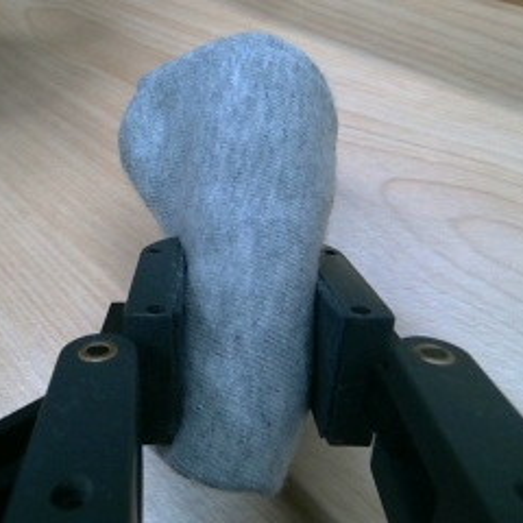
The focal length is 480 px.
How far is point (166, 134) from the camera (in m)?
0.09
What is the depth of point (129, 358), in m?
0.07
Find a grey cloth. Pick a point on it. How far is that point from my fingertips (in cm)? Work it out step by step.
Where the fingertips would meet: pixel (235, 288), depth ≈ 11.2 cm
Grey cloth: pixel (227, 125), depth ≈ 7.9 cm
Forward = object depth − fingertip depth = 7.9 − 11.2 = -3.3 cm
Right of the fingertips ≈ -0.4 cm
Down from the fingertips ≈ -2.9 cm
Distance = √(forward² + right² + down²) = √((-3.3)² + (-0.4)² + (-2.9)²) = 4.4 cm
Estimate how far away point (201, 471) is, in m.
0.08
